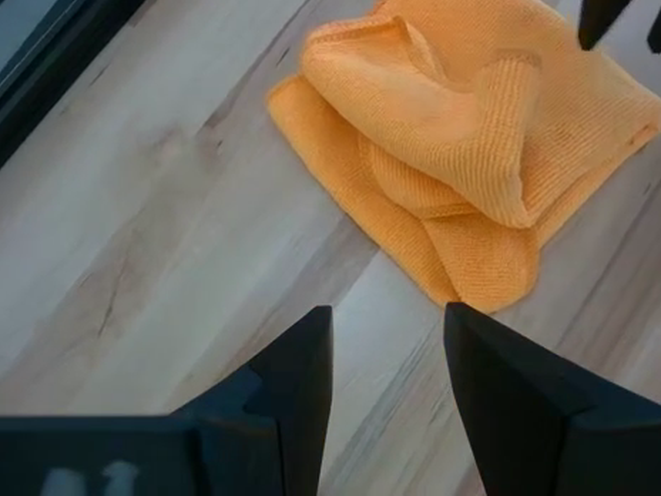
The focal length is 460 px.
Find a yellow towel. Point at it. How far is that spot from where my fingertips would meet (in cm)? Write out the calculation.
Where the fingertips would meet: at (386, 325), depth ≈ 11.0 cm
Yellow towel: at (460, 124), depth ≈ 20.2 cm
Forward = object depth − fingertip depth = 20.2 − 11.0 = 9.2 cm
Right of the fingertips ≈ 4.1 cm
Down from the fingertips ≈ -7.1 cm
Distance = √(forward² + right² + down²) = √(9.2² + 4.1² + (-7.1)²) = 12.3 cm
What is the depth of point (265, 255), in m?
0.253
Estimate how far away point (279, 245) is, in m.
0.254
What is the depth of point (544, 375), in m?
0.069
